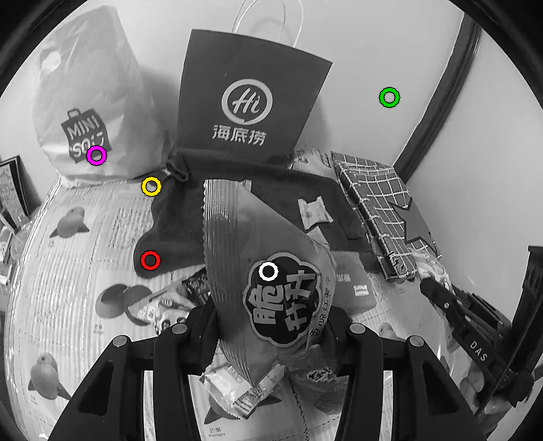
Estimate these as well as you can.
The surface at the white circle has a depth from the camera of 3 inches.
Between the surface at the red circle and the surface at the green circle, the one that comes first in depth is the surface at the red circle.
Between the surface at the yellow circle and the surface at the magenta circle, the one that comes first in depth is the surface at the magenta circle.
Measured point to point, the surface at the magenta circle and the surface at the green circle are 27 inches apart.
